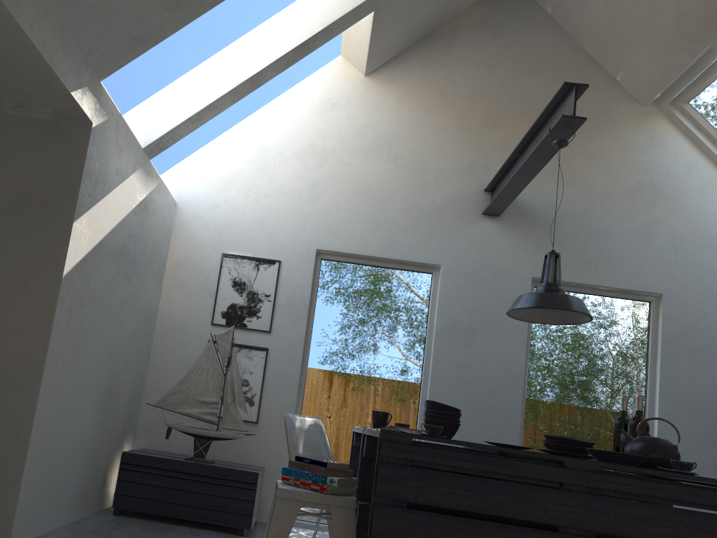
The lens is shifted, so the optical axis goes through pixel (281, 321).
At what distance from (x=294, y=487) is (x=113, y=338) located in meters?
1.78

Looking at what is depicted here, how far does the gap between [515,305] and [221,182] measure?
266cm

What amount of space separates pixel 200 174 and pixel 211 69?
1076mm

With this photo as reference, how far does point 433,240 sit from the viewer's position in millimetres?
4814

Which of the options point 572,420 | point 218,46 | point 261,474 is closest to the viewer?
point 261,474

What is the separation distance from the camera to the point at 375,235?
4845 millimetres

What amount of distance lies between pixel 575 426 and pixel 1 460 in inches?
155

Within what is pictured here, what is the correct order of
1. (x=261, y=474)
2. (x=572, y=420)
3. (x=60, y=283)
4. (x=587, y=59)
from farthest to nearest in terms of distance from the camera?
(x=587, y=59) → (x=572, y=420) → (x=261, y=474) → (x=60, y=283)

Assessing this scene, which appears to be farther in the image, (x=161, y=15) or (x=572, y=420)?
(x=572, y=420)

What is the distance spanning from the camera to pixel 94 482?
12.7 ft

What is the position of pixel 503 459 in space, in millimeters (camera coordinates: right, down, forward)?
(827, 519, 2306)

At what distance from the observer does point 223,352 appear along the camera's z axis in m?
4.30

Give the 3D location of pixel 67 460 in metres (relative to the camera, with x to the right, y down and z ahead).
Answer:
(-1.20, 0.77, 3.40)

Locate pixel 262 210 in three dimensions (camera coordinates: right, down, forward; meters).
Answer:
(-0.15, -0.89, 4.92)

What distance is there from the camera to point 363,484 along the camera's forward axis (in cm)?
303

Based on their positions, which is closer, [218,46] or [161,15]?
[161,15]

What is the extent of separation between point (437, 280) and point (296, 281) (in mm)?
1108

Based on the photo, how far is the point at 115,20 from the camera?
2.90 metres

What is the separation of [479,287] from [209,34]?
9.52 meters

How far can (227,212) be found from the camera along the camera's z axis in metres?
4.93

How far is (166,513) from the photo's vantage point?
13.0ft

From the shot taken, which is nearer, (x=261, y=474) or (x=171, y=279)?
(x=261, y=474)

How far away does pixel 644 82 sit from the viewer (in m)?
4.75
